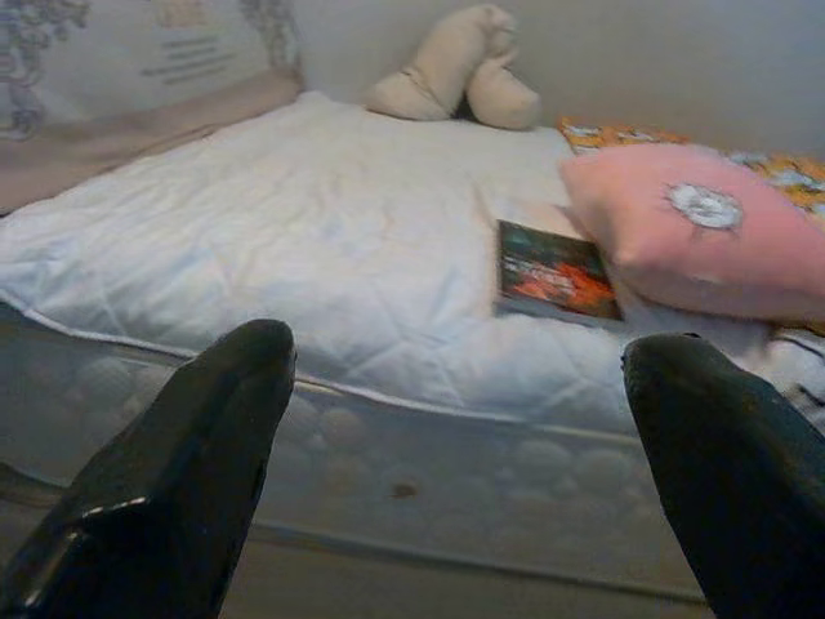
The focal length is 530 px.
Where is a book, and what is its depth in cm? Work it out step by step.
Pixel: (551, 274)
Edges: (498, 264), (612, 285)
Size in the image = sqrt((612 - 498)^2 + (285 - 264)^2) = 116 px
Physical size: about 13.6 cm
Depth = focal length * physical size / size in the image = 530 * 13.6 / 116 = 62.1 cm
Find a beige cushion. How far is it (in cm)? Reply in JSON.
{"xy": [138, 78], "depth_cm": 90.9}
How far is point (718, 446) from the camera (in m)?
0.07
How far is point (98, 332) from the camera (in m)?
0.53
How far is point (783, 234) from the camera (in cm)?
51.9
